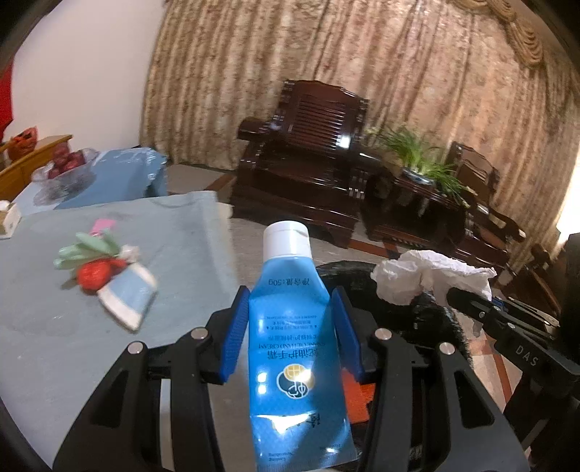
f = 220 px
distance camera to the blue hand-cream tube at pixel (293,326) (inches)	4
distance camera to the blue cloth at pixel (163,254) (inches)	13
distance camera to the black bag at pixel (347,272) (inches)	14
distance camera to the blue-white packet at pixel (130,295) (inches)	8
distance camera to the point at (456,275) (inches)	5
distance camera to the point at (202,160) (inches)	81
